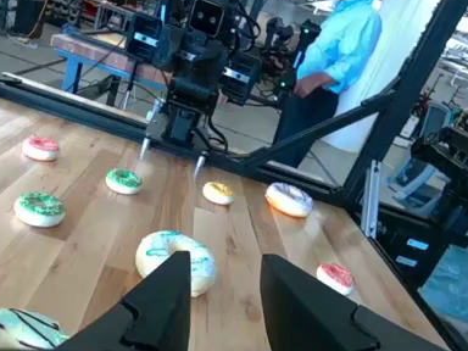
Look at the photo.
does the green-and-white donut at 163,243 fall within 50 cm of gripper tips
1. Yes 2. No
1.
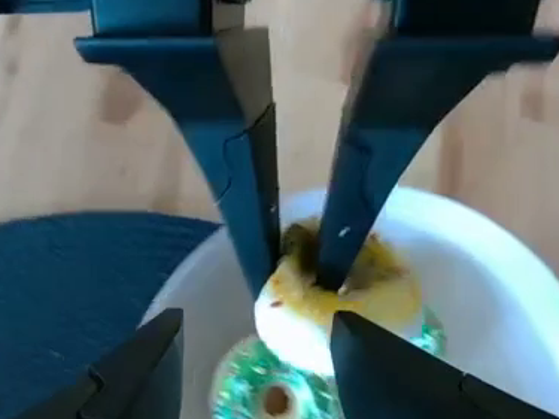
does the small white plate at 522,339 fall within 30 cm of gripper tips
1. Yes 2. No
1.
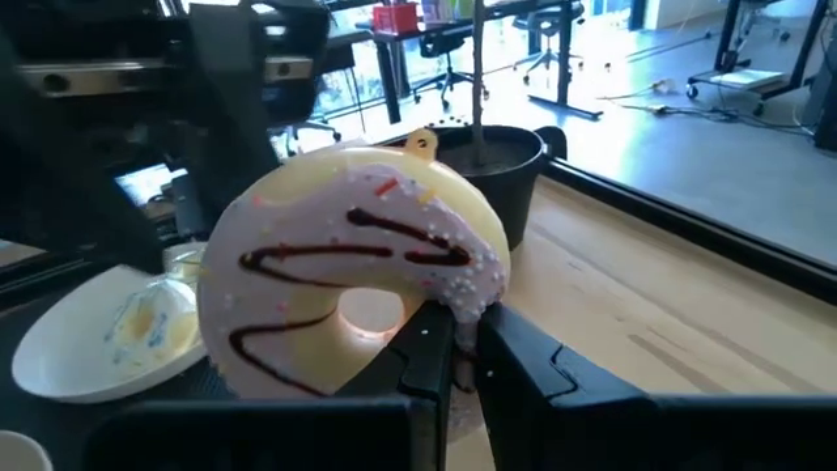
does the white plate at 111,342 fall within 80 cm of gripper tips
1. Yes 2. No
1.
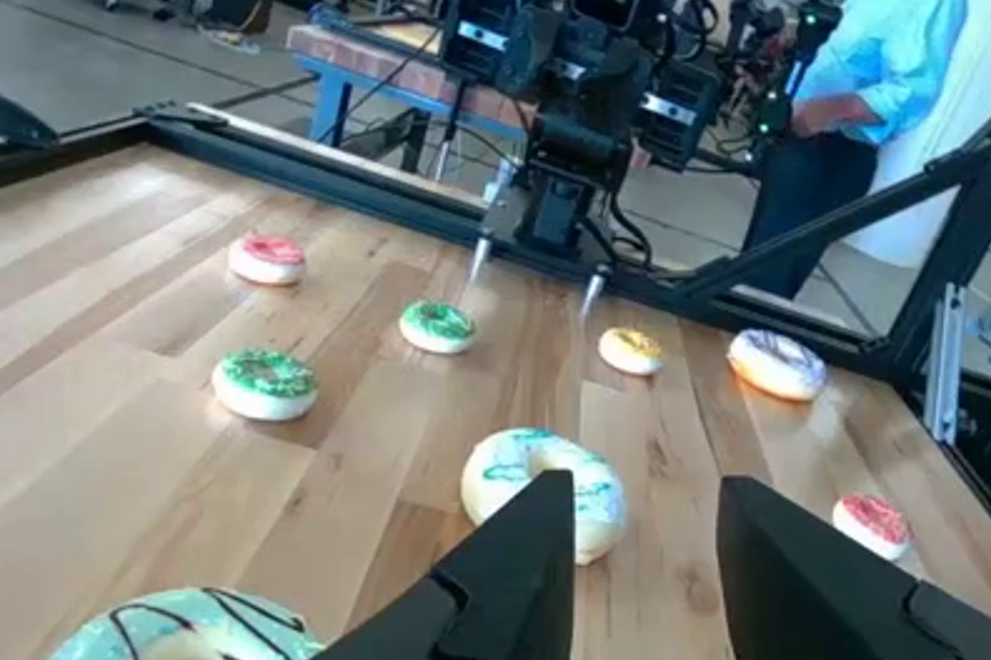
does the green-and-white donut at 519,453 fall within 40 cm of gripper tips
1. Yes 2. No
1.
